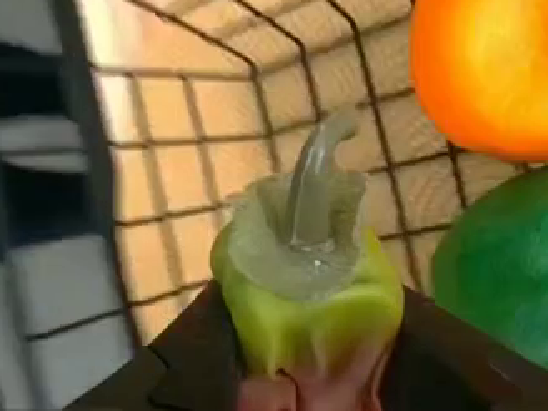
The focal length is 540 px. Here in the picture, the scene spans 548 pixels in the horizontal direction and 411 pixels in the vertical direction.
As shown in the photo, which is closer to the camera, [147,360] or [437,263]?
[147,360]

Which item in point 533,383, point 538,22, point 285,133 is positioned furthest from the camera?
point 285,133

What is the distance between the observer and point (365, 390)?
89 mm

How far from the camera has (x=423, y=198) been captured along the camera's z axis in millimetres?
225

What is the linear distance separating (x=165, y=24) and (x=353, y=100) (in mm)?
109

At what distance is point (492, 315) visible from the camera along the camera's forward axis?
0.520 feet

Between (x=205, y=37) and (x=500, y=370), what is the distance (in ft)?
0.755

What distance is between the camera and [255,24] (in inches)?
9.89

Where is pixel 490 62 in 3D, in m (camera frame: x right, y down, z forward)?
(0.059, -0.039, 0.147)

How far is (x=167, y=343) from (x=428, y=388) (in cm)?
3.6

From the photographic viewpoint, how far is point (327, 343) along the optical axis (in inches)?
3.28

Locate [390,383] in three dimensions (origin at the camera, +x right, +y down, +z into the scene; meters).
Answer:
(0.019, 0.029, 0.087)

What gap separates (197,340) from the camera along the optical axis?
7.5 centimetres

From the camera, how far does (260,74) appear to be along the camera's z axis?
0.253 meters

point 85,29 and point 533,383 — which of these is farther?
point 85,29

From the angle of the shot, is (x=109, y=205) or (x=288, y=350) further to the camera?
(x=109, y=205)

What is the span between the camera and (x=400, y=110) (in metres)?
0.225

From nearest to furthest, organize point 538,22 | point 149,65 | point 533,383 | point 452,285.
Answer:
point 533,383, point 538,22, point 452,285, point 149,65

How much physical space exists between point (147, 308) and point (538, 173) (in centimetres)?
21.4

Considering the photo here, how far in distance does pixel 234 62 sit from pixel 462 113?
0.436ft

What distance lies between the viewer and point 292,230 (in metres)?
0.090

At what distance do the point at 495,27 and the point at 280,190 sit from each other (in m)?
0.087

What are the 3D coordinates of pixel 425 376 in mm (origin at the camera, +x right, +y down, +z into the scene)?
(21, 23, 74)
